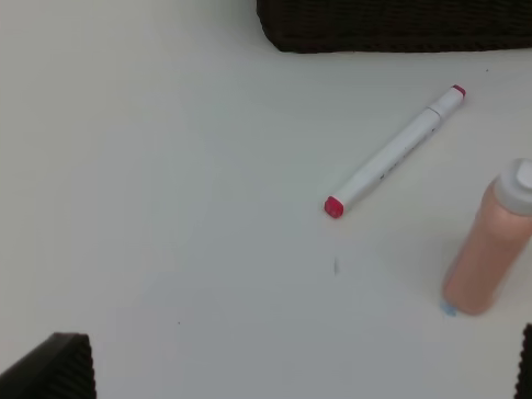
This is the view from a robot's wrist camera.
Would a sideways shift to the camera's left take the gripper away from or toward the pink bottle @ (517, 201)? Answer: away from
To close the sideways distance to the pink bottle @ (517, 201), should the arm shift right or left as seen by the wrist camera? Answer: right
